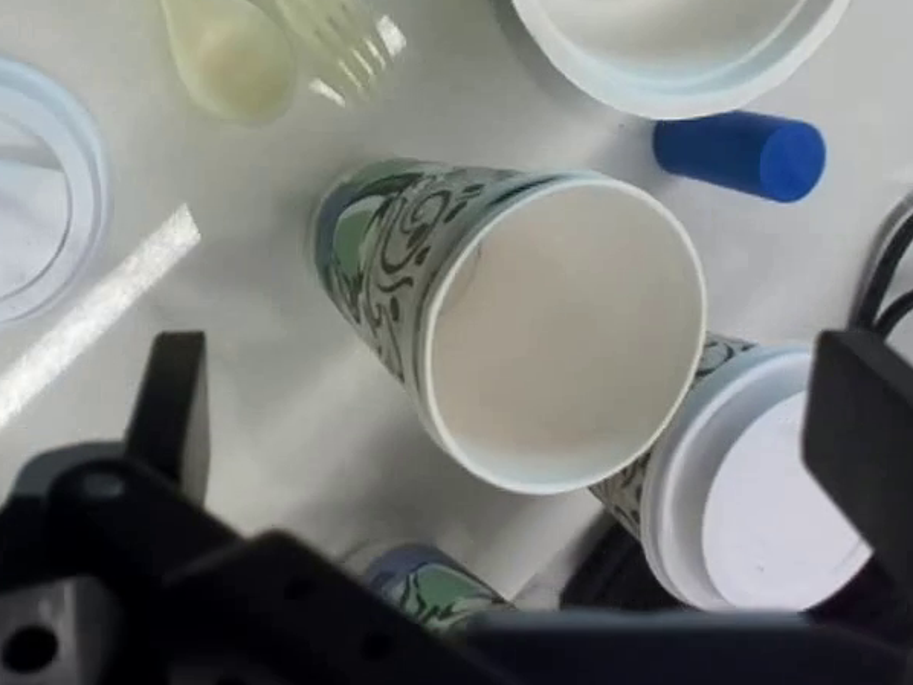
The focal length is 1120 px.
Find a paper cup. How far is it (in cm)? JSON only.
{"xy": [571, 249], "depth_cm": 30.8}
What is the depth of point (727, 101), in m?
0.383
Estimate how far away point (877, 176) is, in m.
0.482
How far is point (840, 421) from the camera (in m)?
0.149
